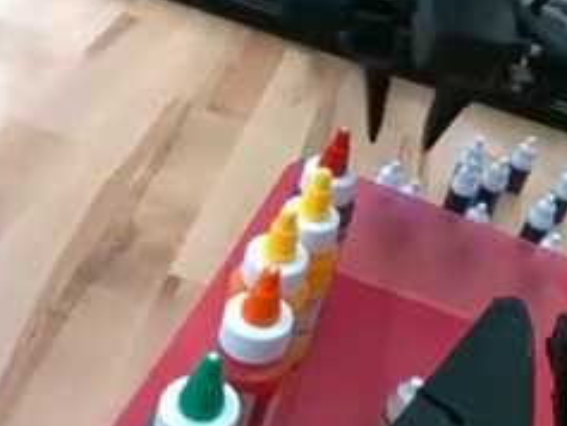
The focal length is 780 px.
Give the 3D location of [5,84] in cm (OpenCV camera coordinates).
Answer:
(-17.6, -8.5, 57.2)

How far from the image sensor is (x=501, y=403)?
0.229 feet

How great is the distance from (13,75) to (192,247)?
19.5cm

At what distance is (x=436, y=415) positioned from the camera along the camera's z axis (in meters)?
0.069

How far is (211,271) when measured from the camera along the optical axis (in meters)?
0.472

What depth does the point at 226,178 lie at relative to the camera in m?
0.544

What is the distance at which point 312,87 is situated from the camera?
2.169 feet

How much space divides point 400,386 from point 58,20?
1.333ft

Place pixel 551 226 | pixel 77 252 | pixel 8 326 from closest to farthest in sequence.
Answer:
1. pixel 8 326
2. pixel 77 252
3. pixel 551 226

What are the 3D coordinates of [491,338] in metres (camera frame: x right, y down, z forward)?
(0.023, 0.014, 0.085)

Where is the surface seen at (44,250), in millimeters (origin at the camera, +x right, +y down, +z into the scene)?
(-123, 20, 463)

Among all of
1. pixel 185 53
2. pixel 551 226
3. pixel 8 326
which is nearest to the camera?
pixel 8 326

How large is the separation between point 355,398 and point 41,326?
0.522ft

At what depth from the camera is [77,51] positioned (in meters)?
0.624

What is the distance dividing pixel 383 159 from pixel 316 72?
0.393 ft

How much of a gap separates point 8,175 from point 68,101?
89mm

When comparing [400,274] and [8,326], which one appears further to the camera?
[400,274]

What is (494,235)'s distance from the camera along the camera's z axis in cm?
44.8

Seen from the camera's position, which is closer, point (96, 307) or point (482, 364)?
point (482, 364)

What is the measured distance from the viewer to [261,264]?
343mm

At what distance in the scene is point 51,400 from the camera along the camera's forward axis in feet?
1.278

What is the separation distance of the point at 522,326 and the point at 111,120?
1.641ft
